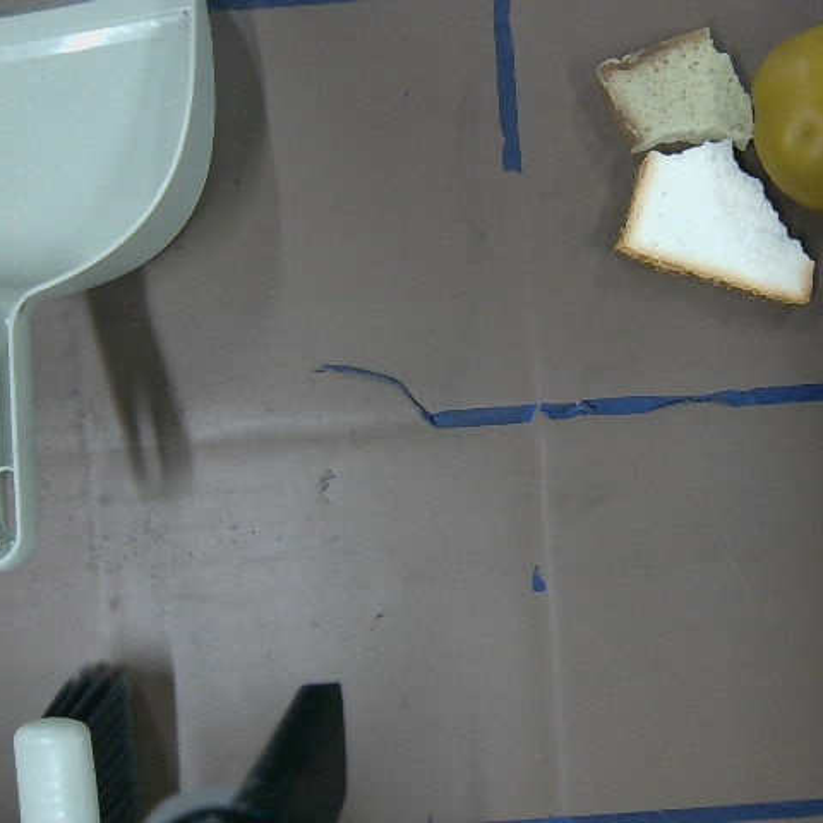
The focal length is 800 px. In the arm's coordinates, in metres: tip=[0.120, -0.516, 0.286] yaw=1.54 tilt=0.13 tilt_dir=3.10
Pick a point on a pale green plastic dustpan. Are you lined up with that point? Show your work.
Pale green plastic dustpan: pixel (93, 93)
Spot straight below the gripper: (548, 523)
Offset right in the image ≈ -0.244 m
Offset up in the image ≈ 0.244 m
Image right, in the arm's axes = (cos(yaw), sin(yaw)) = (cos(1.54), sin(1.54)) = (0.031, 1.000)
Image up, in the arm's axes = (-sin(yaw), cos(yaw)) = (-1.000, 0.031)
Move = offset right × image right + offset up × image up = -0.244 × (0.031, 1.000) + 0.244 × (-1.000, 0.031) = (-0.252, -0.236) m
Target = tip + move = (0.120, -0.516) + (-0.252, -0.236) = (-0.132, -0.752) m
Length of the move = √((-0.252)² + (-0.236)²) = 0.345 m
Lined up (within 0.02 m)? 0.345 ≥ 0.02, so no
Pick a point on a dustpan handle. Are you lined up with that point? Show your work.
Dustpan handle: pixel (4, 487)
Spot straight below the gripper: (548, 523)
Offset right in the image ≈ -0.260 m
Offset up in the image ≈ 0.032 m
Image right, in the arm's axes = (cos(yaw), sin(yaw)) = (cos(1.54), sin(1.54)) = (0.031, 1.000)
Image up, in the arm's axes = (-sin(yaw), cos(yaw)) = (-1.000, 0.031)
Move = offset right × image right + offset up × image up = -0.260 × (0.031, 1.000) + 0.032 × (-1.000, 0.031) = (-0.040, -0.259) m
Target = tip + move = (0.120, -0.516) + (-0.040, -0.259) = (0.080, -0.775) m
Length of the move = √((-0.040)² + (-0.259)²) = 0.262 m
Lined up (within 0.02 m)? 0.262 ≥ 0.02, so no
